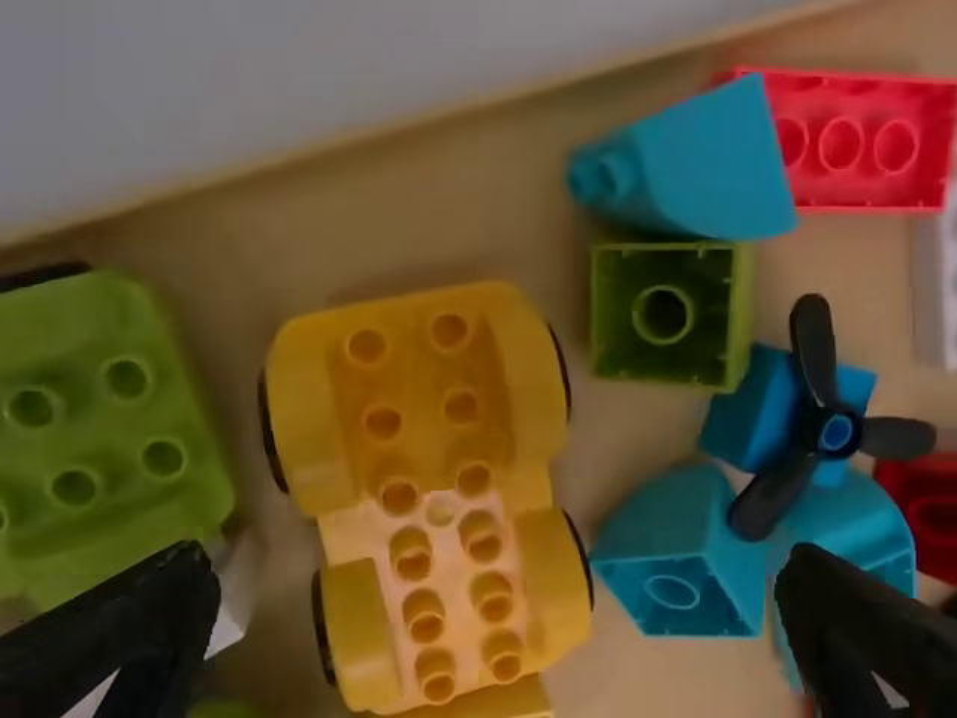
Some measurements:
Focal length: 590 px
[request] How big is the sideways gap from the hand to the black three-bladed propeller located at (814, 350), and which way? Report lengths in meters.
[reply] right: 0.077
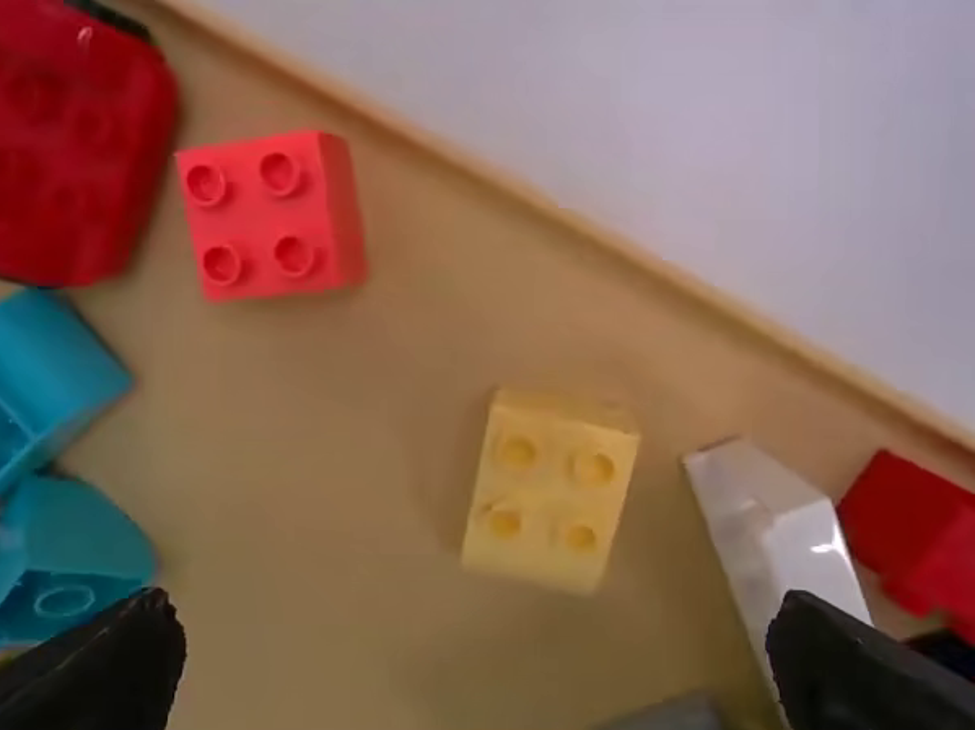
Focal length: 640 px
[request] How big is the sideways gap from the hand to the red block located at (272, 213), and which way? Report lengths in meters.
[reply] left: 0.041
